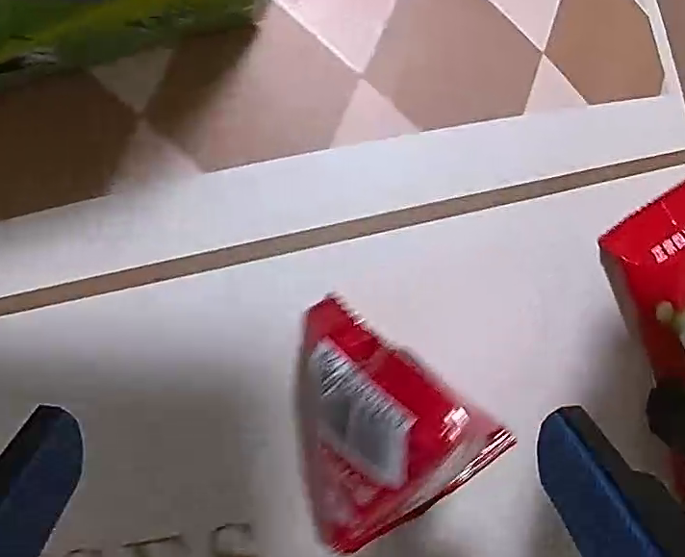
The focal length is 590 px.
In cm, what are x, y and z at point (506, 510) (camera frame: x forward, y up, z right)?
(23.6, -10.1, 7.2)

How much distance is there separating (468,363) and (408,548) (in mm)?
82

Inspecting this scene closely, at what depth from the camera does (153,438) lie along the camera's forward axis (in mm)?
201

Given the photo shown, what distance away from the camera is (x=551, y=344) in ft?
0.768

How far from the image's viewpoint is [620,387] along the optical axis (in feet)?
0.801

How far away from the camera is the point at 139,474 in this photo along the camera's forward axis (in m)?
0.200

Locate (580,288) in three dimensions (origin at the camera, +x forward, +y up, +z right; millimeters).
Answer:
(237, -5, 101)

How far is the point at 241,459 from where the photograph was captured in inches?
8.18

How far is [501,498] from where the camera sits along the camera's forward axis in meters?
0.235

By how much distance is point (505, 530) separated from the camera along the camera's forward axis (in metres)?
0.237

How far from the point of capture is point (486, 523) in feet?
0.770

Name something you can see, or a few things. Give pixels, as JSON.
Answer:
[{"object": "small red candy packet", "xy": [380, 438]}]

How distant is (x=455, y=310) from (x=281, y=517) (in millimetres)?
103
